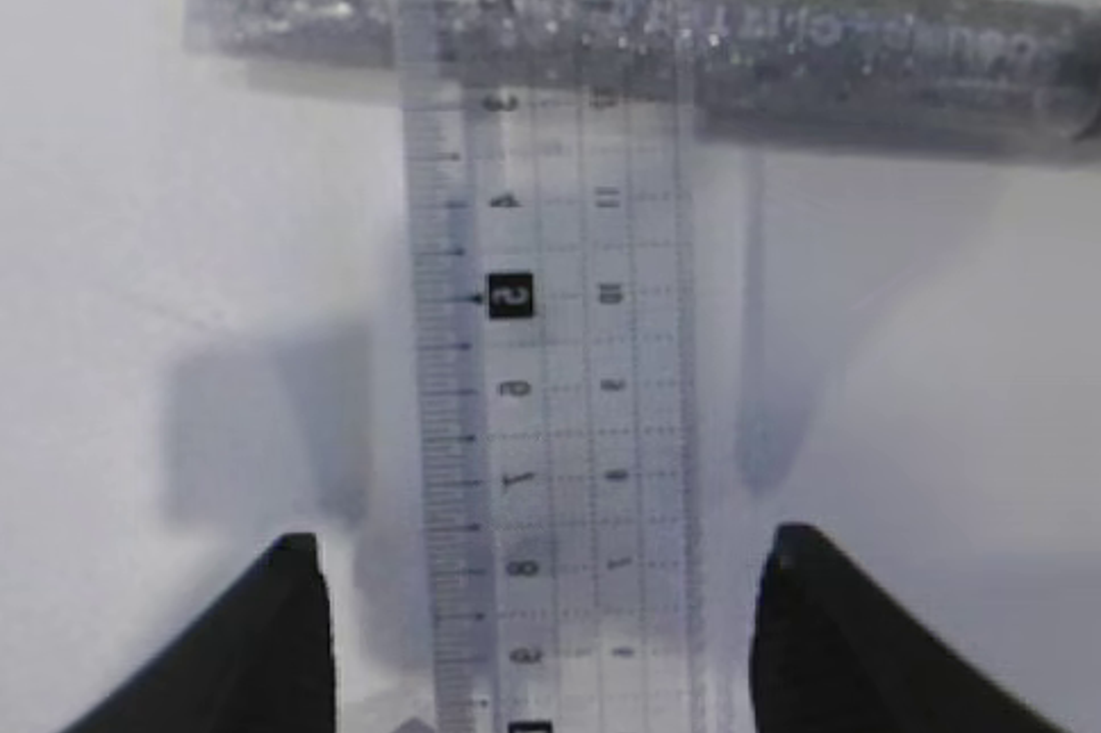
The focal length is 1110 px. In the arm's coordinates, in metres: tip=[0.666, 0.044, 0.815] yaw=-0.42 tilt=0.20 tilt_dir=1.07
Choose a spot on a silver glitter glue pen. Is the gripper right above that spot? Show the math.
Silver glitter glue pen: at (681, 39)
Spot straight below the gripper: (539, 555)
Error right in the image ≈ 0.015 m
Error up in the image ≈ 0.055 m
Image right, in the arm's axes = (cos(yaw), sin(yaw)) = (cos(-0.42), sin(-0.42)) = (0.913, -0.408)
Image up, in the arm's axes = (-sin(yaw), cos(yaw)) = (0.408, 0.913)
Move = error right · image right + error up · image up = 0.015 · (0.913, -0.408) + 0.055 · (0.408, 0.913) = (0.036, 0.044) m
New position = tip + move = (0.666, 0.044) + (0.036, 0.044) = (0.702, 0.088) m
Distance to move = √(0.036² + 0.044²) = 0.057 m
Lined up (within 0.02 m)? 0.057 ≥ 0.02, so no
